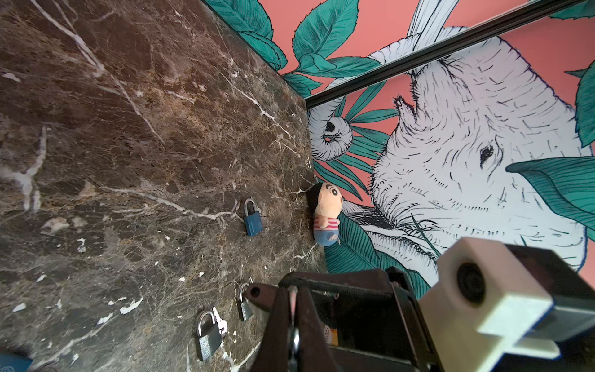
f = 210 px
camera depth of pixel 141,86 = 269 mm
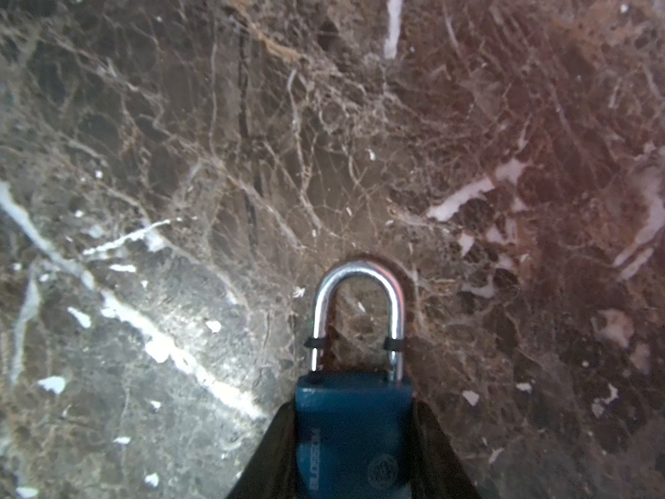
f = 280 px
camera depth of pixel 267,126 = 101 mm
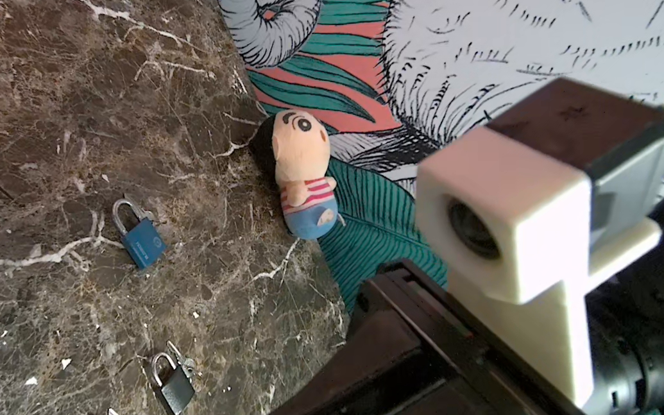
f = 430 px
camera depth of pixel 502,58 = 657 mm
